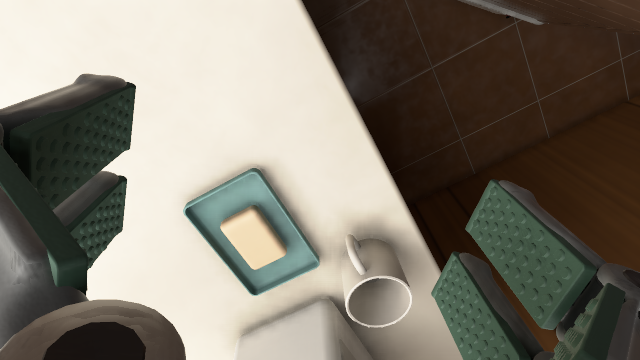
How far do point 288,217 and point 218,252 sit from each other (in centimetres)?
11.6

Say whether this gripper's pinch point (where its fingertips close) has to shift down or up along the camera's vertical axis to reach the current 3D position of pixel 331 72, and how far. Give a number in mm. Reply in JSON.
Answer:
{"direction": "up", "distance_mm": 138}

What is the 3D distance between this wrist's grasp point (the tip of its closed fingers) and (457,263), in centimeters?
5.7

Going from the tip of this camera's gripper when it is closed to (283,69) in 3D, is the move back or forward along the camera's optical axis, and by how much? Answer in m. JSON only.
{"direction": "forward", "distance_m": 0.335}

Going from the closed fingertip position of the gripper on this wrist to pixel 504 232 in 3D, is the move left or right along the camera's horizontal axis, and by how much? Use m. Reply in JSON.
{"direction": "right", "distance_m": 0.060}

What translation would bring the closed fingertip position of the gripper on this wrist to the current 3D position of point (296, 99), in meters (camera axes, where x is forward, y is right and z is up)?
(0.352, -0.024, 0.108)

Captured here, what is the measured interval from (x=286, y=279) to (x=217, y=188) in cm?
17.7

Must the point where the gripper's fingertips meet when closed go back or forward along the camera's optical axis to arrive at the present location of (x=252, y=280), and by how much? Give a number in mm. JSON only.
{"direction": "forward", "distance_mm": 467}

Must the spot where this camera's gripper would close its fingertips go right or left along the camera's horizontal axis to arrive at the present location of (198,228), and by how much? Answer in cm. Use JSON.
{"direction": "left", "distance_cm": 16.3}

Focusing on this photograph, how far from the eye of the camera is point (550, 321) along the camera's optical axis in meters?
0.094

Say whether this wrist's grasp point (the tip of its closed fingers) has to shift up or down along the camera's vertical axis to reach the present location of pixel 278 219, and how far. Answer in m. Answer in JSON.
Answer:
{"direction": "down", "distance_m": 0.048}

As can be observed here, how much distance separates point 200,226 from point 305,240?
14.9 centimetres

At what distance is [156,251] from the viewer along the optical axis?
56.8 centimetres

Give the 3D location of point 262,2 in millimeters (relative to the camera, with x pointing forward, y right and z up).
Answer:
(432, -64, 198)

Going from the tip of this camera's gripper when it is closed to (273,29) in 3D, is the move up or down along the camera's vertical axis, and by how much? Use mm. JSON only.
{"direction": "up", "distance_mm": 180}

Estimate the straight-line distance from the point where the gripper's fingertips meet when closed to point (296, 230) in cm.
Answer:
41.9

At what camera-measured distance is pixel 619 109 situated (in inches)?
55.12

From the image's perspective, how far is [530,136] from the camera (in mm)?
1468

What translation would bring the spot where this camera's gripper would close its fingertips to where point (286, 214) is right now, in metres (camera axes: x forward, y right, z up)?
(0.402, -0.041, -0.039)

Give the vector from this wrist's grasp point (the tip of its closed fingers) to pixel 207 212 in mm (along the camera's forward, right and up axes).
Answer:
(411, -152, -37)
